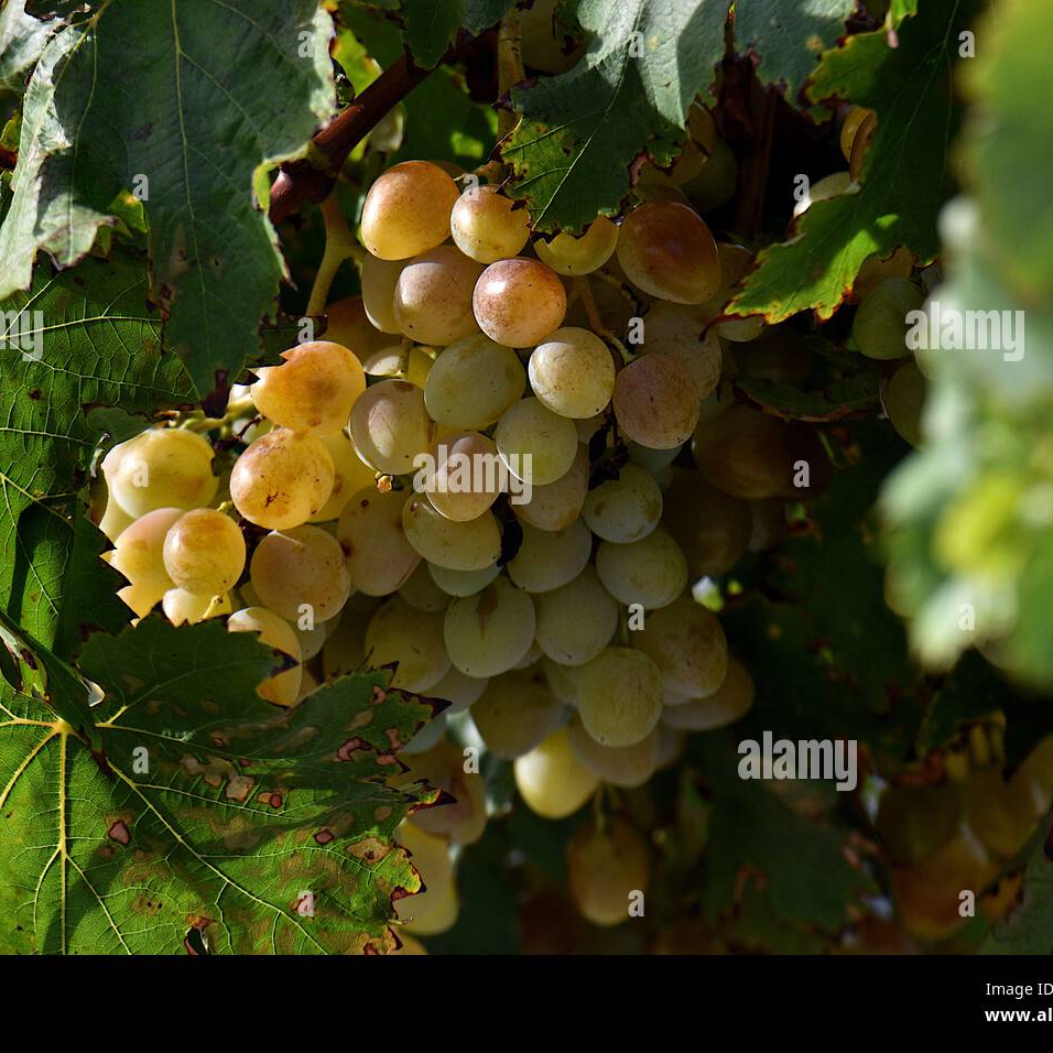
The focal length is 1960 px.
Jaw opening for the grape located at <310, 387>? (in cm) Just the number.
2
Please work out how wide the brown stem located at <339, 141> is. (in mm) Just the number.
7
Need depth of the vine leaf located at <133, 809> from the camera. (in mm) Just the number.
384
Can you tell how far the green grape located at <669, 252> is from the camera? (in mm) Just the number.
371
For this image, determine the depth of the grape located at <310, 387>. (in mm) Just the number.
380
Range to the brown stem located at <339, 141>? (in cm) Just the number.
38
